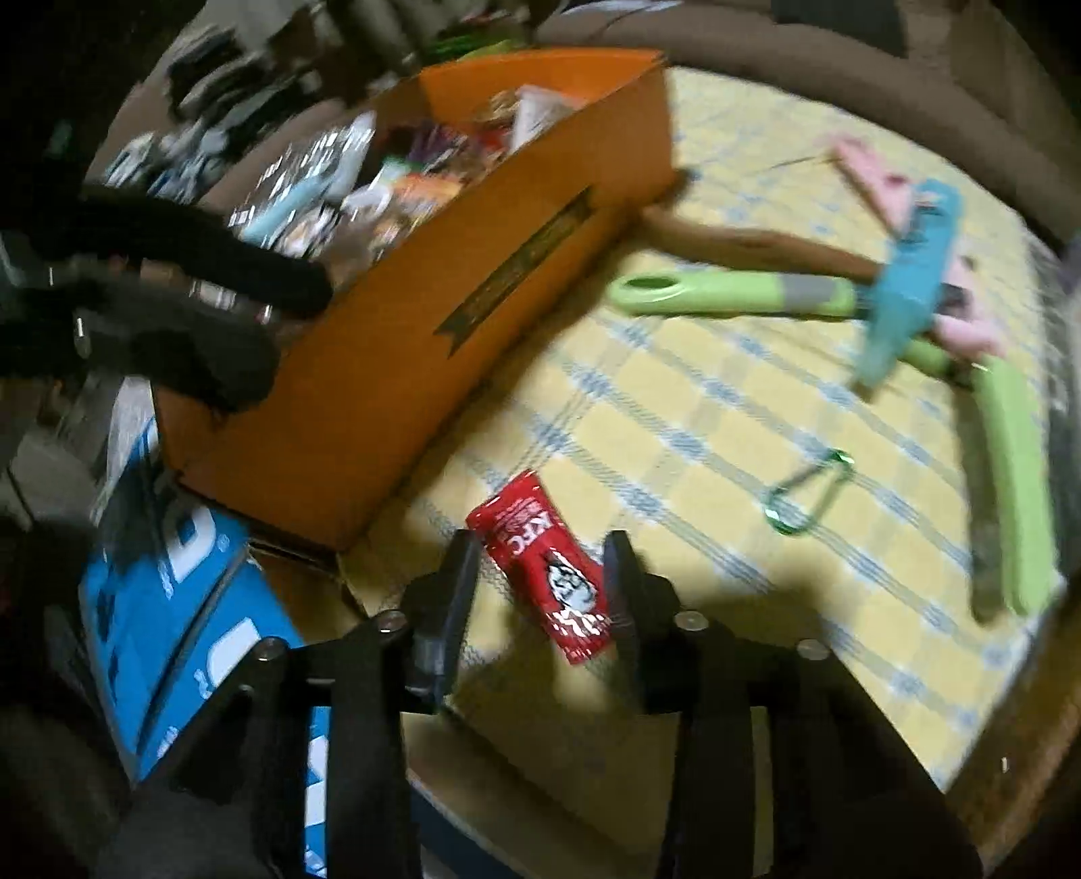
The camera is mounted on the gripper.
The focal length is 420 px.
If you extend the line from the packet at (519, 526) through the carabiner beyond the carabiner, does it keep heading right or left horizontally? right
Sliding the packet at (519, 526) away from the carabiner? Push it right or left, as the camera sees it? left
